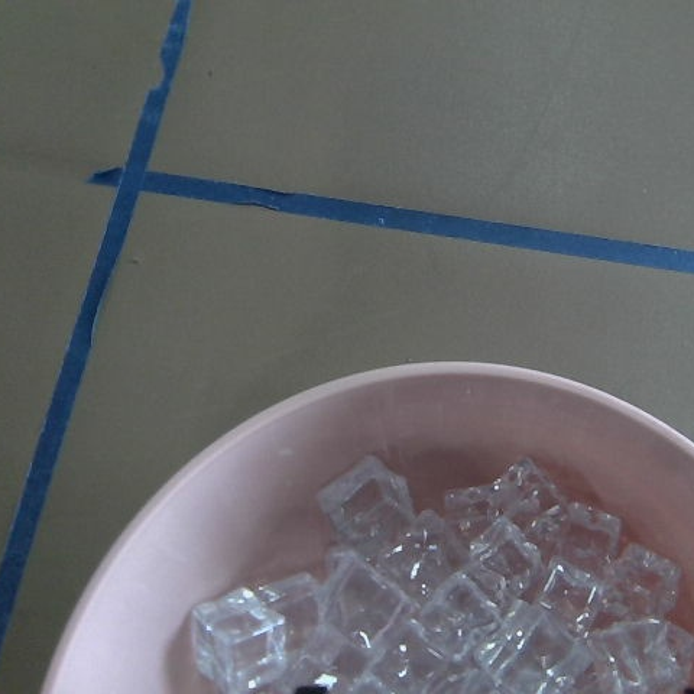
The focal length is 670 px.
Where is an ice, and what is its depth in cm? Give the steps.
Pixel: (237, 635)
Edges: (194, 647), (284, 633)
Apparent size = sqrt((284 - 194)**2 + (647 - 633)**2) = 91 px
Physical size ~ 2.8 cm
Depth = focal length * physical size / apparent size = 670 * 2.8 / 91 = 20.6 cm
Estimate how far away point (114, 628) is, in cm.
17.4
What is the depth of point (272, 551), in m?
0.224
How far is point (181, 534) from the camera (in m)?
0.184
